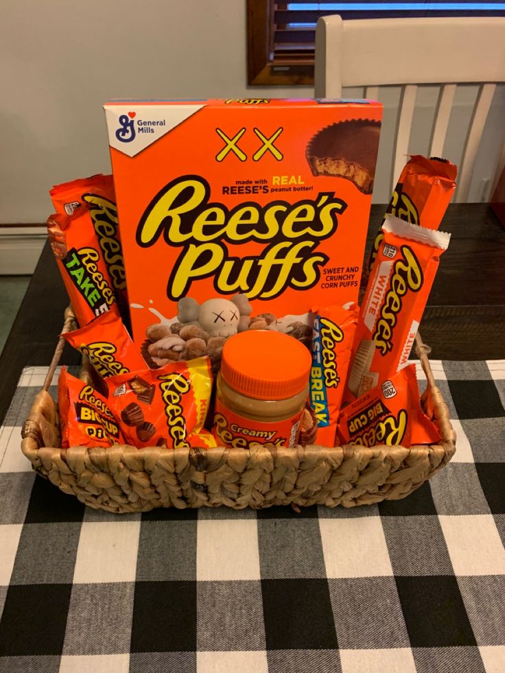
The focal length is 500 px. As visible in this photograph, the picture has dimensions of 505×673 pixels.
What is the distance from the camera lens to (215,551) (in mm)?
492

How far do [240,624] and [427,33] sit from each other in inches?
38.9

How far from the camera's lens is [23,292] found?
6.28 feet

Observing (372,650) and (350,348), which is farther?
(350,348)

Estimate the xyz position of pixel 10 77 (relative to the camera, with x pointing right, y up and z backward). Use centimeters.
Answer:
(-72, 77, -149)

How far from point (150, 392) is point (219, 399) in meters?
0.08

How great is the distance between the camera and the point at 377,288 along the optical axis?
563 mm

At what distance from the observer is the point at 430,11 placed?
1.45m

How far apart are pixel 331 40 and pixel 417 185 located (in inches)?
20.8

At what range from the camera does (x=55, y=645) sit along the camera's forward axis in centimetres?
43

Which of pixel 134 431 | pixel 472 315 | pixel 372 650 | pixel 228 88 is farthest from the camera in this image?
pixel 228 88

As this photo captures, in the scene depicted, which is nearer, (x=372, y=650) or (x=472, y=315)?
(x=372, y=650)

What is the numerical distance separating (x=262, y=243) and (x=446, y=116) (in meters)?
0.74

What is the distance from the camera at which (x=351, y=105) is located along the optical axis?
489 mm

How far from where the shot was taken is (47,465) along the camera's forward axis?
0.44m

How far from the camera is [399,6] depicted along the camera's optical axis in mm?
1439

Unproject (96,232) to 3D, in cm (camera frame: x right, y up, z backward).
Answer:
(-18, 12, -58)

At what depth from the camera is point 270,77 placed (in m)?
1.47

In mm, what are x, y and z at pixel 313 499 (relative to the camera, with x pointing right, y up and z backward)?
(62, -164, -507)

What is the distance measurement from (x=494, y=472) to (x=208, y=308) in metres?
0.37

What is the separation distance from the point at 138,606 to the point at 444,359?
0.49 meters

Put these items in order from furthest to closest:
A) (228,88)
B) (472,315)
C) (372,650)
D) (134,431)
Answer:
(228,88) → (472,315) → (134,431) → (372,650)
